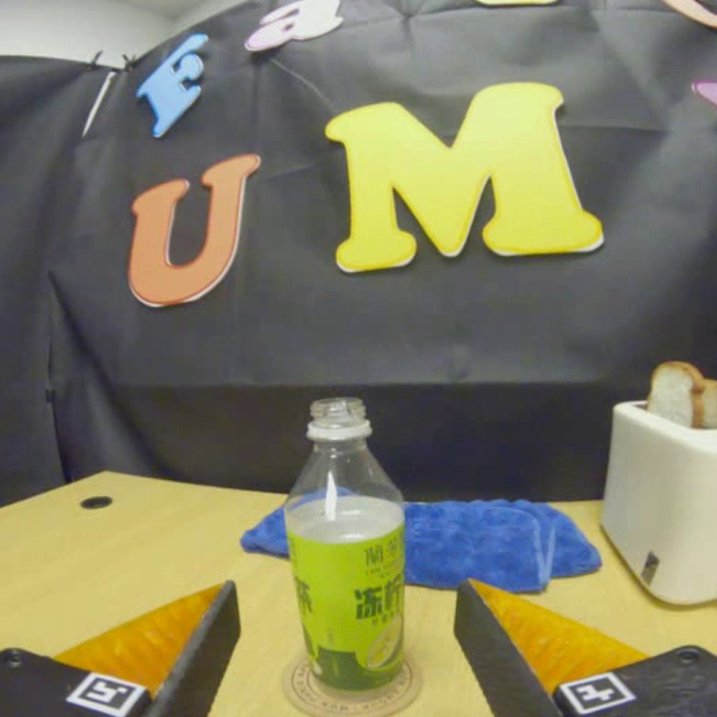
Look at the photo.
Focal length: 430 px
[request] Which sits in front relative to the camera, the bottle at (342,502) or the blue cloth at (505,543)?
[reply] bottle
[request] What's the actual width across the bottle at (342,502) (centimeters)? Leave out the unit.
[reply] 5.7
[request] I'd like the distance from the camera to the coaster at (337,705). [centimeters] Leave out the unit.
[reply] 21.5
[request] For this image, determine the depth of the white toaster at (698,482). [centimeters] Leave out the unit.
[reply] 23.5
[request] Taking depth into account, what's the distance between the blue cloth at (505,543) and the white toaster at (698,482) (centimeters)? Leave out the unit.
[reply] 21.4
